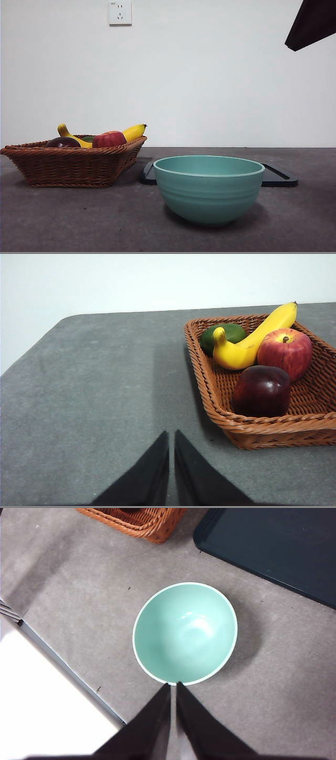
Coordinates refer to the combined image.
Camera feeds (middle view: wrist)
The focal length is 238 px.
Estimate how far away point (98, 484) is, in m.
0.23
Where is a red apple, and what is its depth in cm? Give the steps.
Pixel: (285, 352)
Endpoints: (264, 339), (309, 364)
Span in pixels = √((309 - 264)² + (364 - 339)²) = 51 px
Physical span ≈ 6.7 cm
Depth = focal length · physical span / span in pixels = 238 · 6.7 / 51 = 31.3 cm
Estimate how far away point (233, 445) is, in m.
0.27
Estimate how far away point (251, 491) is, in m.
0.22
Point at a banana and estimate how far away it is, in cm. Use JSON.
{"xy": [251, 340], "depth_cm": 37.0}
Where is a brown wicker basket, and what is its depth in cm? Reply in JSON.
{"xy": [246, 430], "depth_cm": 20.8}
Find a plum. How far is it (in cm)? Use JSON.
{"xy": [262, 391], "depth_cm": 25.5}
